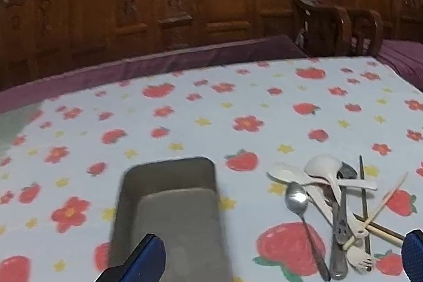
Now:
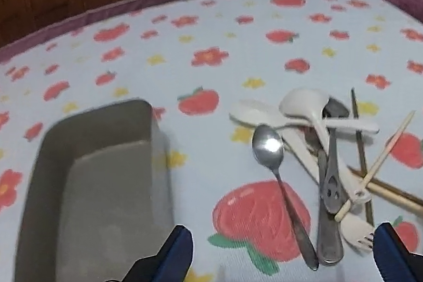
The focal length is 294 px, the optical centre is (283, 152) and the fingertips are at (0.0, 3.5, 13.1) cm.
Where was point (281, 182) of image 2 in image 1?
[305, 223]
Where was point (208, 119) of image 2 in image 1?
[250, 174]
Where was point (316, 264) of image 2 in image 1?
[329, 278]
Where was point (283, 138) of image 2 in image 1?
[307, 192]
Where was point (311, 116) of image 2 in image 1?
[328, 177]
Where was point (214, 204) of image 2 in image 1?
[257, 236]
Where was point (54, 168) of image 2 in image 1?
[128, 204]
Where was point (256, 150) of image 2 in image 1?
[288, 201]
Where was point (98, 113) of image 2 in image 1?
[168, 164]
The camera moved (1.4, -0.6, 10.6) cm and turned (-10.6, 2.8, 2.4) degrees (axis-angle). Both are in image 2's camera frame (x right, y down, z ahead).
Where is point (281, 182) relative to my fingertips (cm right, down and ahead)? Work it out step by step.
In image 1: (305, 223)
Lens distortion: too large to triangulate
Estimated depth ≈ 25.8 cm
Right of the camera = (x − centre x) × depth ÷ focal length = (281 − 283) × 25.8 ÷ 294 = -0.2 cm
Down from the camera = (y − centre y) × depth ÷ focal length = (182 − 152) × 25.8 ÷ 294 = 2.6 cm
Offset = (right, down, depth) − fingertips = (-0.2, 2.6, 25.8) − (0.0, 3.5, 13.1) = (-0.2, -0.9, 12.7) cm
If I closed now, would that point be between the fingertips? no
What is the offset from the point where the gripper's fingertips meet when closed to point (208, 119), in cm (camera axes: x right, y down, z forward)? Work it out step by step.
In image 1: (250, 174)
Lens distortion: too large to triangulate
Estimated depth ≈ 31.2 cm
Right of the camera ≈ -8.2 cm
Down from the camera ≈ -3.6 cm
Offset = (right, down, depth) − fingertips = (-8.2, -3.6, 31.2) − (0.0, 3.5, 13.1) = (-8.2, -7.1, 18.1) cm
If I closed now, would that point be between the fingertips? no
